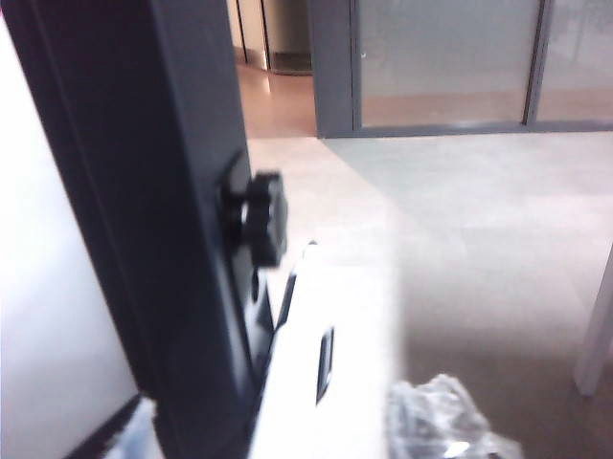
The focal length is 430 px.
Depth estimate for point (505, 395), please.
=> It's roughly 104.2 cm from the lens.
Depth estimate for point (200, 68), please.
=> It's roughly 7.7 cm from the lens.
Depth estimate for point (166, 224), please.
=> It's roughly 8.1 cm from the lens.
Depth estimate for point (306, 185), please.
=> It's roughly 220.8 cm from the lens.
